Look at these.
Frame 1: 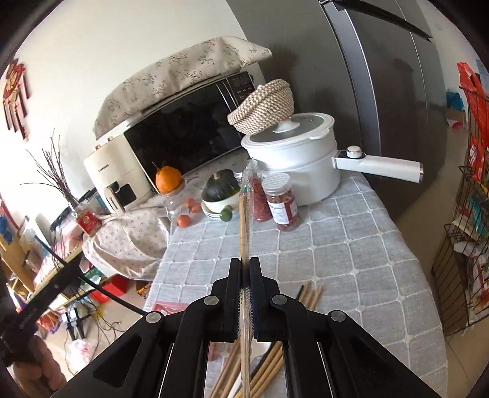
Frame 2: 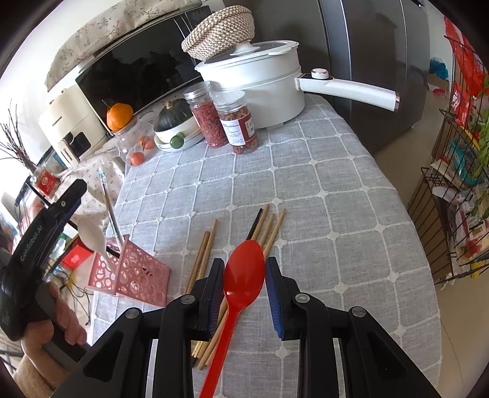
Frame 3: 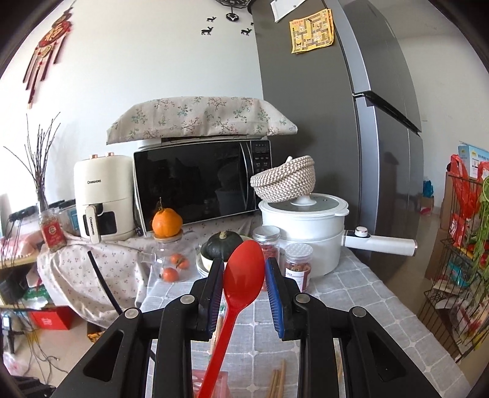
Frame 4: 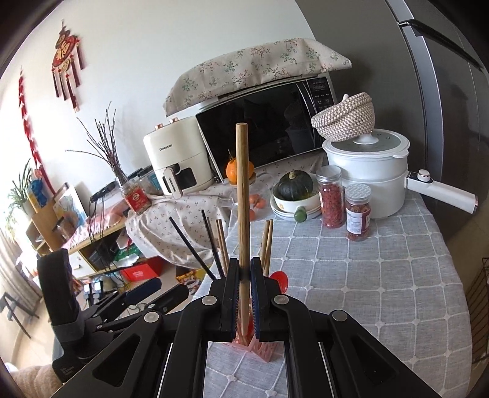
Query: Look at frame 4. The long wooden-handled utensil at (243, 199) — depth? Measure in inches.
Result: 4
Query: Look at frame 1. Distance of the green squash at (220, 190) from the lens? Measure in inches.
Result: 19
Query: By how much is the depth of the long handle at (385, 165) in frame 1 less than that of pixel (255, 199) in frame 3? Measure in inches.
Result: 14
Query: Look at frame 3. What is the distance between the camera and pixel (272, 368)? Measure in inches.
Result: 9
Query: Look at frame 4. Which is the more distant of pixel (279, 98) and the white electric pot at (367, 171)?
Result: pixel (279, 98)
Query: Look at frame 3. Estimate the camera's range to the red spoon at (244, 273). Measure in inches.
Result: 4
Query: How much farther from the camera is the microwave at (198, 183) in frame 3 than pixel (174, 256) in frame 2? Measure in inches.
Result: 11
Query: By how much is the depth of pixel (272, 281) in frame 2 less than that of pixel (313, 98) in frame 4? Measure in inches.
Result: 15
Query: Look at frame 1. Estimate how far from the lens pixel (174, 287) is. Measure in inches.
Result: 16
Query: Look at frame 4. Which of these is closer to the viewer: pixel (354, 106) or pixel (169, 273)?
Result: pixel (354, 106)
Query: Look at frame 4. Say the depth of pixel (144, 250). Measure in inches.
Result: 30
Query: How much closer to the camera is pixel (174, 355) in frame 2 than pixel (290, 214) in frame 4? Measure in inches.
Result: 17
